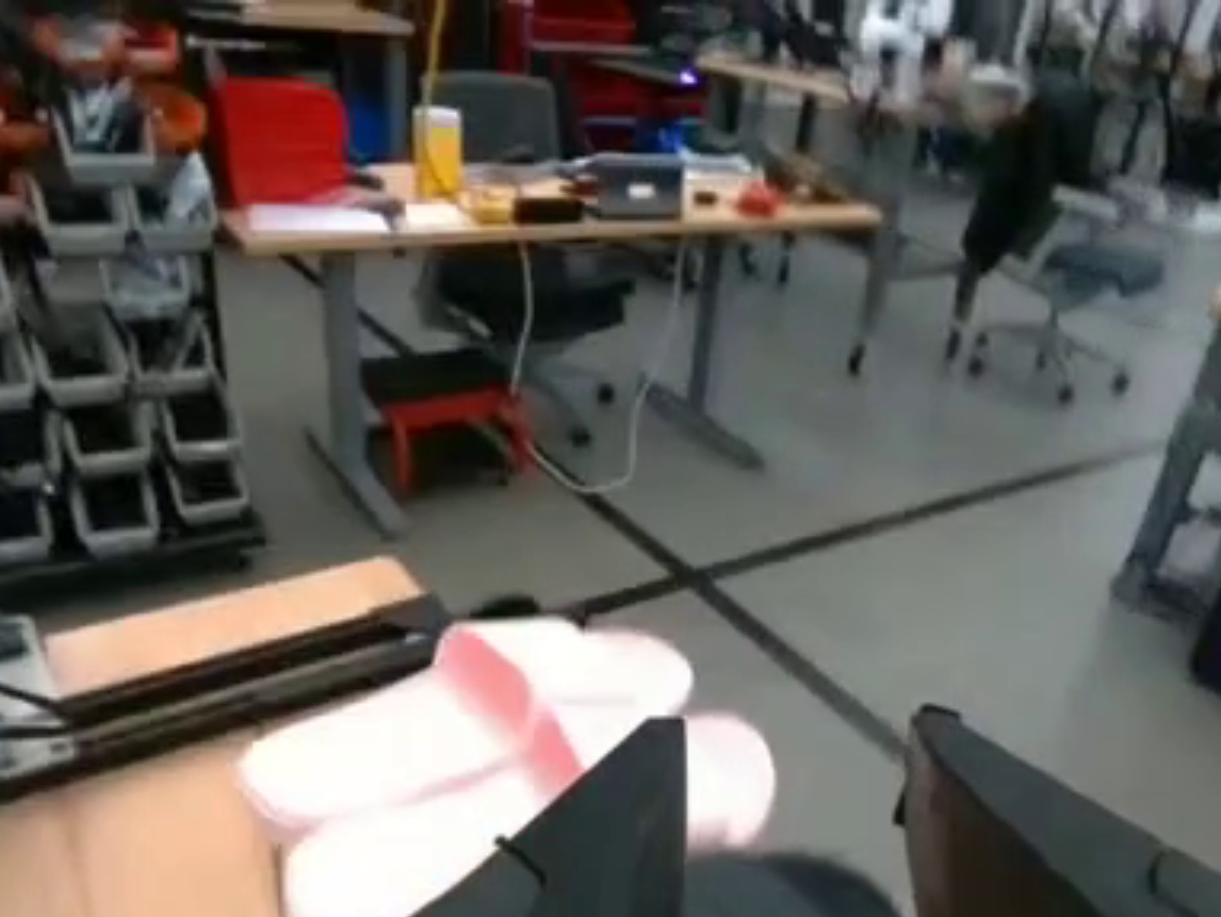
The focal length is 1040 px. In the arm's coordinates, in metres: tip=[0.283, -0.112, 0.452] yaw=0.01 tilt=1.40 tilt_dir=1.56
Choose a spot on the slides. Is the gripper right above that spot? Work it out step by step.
Slides: at (481, 768)
Where the gripper would land: below the picture
Error right in the picture: about -0.092 m
Error up in the picture: about 0.320 m
Picture right, in the arm's axes = (cos(yaw), sin(yaw)) = (cos(0.01), sin(0.01)) = (1.000, 0.010)
Picture up, in the arm's axes = (-sin(yaw), cos(yaw)) = (-0.010, 1.000)
Move = error right * picture right + error up * picture up = -0.092 * (1.000, 0.010) + 0.320 * (-0.010, 1.000) = (-0.095, 0.319) m
Target = tip + move = (0.283, -0.112) + (-0.095, 0.319) = (0.188, 0.207) m
Distance to move = sqrt((-0.095)^2 + 0.319^2) = 0.333 m
Lined up (within 0.02 m)? 0.333 >= 0.02, so no
